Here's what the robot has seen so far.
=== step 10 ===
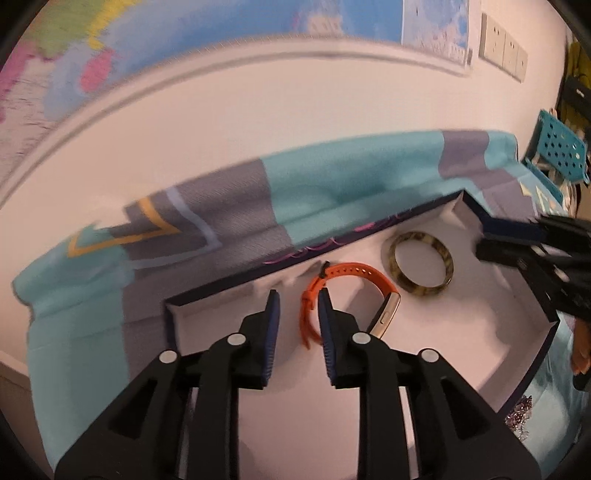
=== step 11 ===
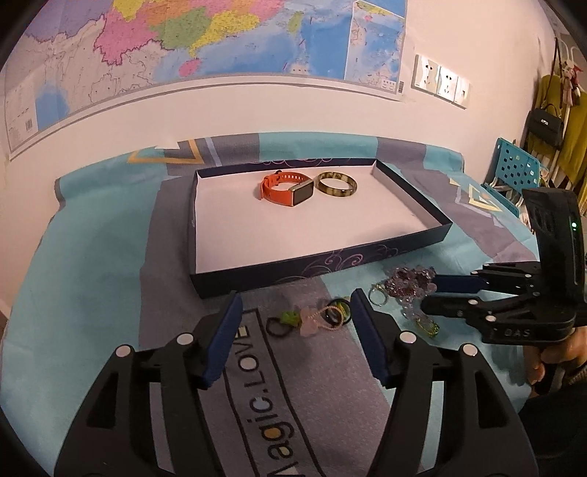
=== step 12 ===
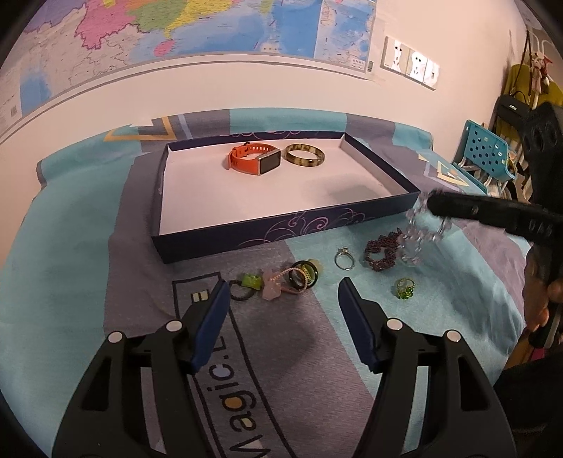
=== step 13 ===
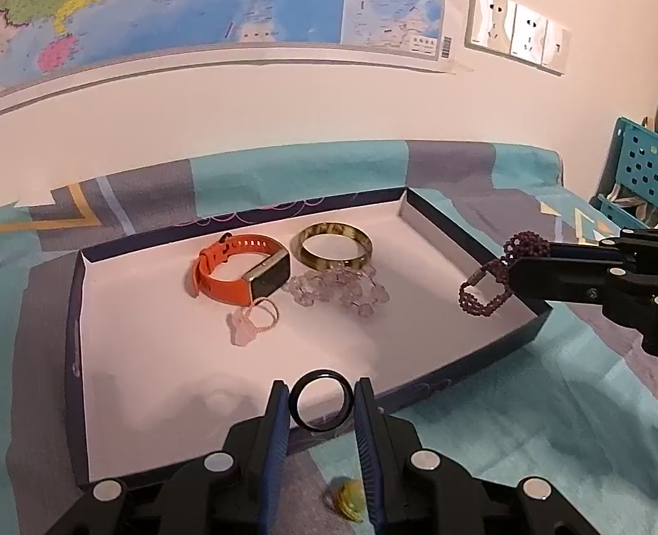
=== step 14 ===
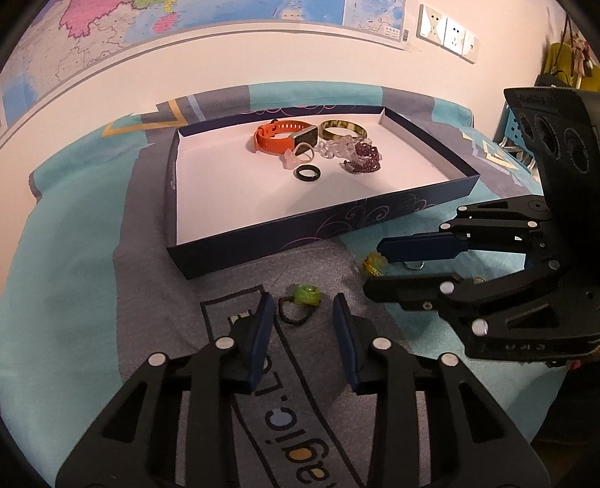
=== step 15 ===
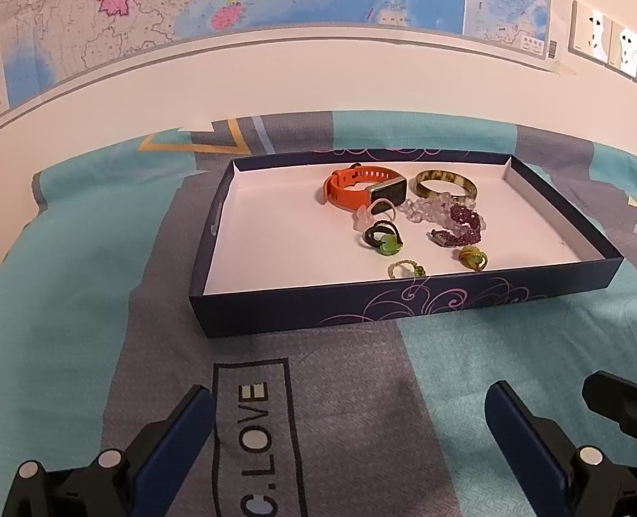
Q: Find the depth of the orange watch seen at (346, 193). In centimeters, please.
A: 26.5
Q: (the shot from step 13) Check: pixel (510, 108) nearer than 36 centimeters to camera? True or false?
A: false
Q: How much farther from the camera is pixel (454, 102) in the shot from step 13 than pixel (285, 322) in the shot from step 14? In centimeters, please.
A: 32.0
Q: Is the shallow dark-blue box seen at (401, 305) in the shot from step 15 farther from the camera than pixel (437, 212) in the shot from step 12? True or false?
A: true
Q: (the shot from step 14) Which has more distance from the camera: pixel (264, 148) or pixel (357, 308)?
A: pixel (264, 148)
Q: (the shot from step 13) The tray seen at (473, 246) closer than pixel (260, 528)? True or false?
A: false
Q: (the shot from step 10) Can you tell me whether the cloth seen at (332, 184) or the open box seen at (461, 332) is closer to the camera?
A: open box
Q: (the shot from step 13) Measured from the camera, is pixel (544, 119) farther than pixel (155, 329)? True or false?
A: true
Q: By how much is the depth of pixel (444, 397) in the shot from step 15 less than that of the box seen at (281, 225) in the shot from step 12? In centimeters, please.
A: 3.3
